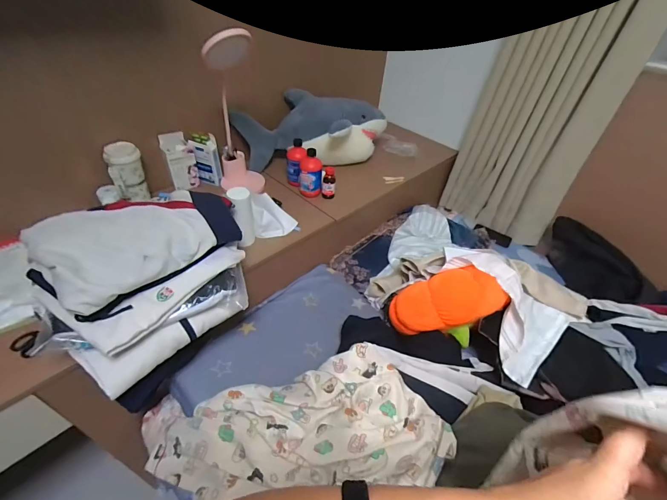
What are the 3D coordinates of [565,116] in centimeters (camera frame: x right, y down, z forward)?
(76.9, -44.3, 108.1)

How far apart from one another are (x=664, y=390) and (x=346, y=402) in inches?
22.07

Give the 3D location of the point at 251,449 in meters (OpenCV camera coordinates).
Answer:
(-0.167, 0.407, 0.667)

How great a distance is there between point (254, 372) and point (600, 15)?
4.423ft

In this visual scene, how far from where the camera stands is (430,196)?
1.468 meters

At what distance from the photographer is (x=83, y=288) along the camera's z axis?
55.5 centimetres

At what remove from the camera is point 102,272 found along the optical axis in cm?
57.5

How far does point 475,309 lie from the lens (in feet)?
2.652

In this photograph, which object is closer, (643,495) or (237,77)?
(643,495)

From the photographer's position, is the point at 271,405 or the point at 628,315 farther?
the point at 628,315

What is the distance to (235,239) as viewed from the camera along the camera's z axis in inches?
29.26

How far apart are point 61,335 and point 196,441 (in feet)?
1.154

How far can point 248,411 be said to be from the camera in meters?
0.688

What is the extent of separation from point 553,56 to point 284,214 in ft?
3.180

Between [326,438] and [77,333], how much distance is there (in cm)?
51.4

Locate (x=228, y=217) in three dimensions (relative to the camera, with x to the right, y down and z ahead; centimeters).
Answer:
(-23.4, -7.2, 73.1)

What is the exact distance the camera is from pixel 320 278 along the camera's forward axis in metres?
1.078

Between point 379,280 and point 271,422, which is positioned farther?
point 379,280

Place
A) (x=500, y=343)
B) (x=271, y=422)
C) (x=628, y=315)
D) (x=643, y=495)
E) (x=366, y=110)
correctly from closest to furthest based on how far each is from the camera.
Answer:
(x=643, y=495)
(x=271, y=422)
(x=500, y=343)
(x=628, y=315)
(x=366, y=110)

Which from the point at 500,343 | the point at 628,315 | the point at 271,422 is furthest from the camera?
the point at 628,315

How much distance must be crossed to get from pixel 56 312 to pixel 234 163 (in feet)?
2.239

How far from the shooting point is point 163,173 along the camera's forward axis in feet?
3.566

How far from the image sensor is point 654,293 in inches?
39.85
